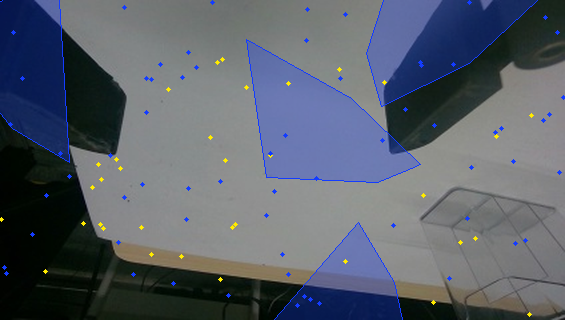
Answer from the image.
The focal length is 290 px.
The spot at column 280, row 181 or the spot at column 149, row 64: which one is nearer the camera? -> That's the spot at column 149, row 64.
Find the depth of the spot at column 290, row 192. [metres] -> About 0.275m from the camera.
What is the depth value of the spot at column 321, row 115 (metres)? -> 0.214m.
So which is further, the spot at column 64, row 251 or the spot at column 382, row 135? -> The spot at column 64, row 251 is the more distant one.
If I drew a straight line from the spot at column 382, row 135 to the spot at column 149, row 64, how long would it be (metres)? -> Around 0.174m.
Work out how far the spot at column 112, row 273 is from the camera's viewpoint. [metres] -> Depth: 1.410m.
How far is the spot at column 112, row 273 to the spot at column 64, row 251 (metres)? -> About 0.443m.
